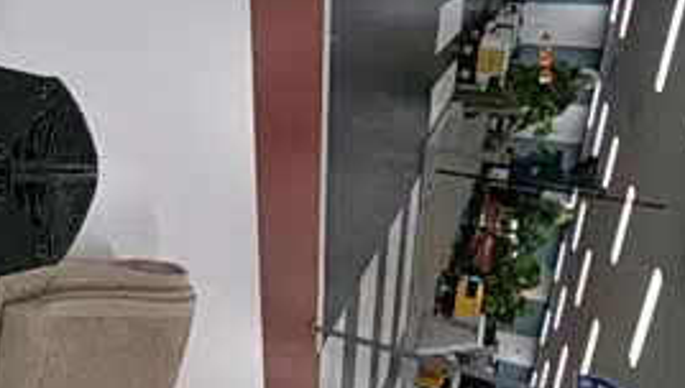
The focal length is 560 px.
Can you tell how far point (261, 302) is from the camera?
3.04 metres

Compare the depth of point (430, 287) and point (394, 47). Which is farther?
point (430, 287)

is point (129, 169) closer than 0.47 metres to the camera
yes

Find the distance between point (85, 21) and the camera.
0.31 metres

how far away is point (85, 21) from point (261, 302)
2.84 metres

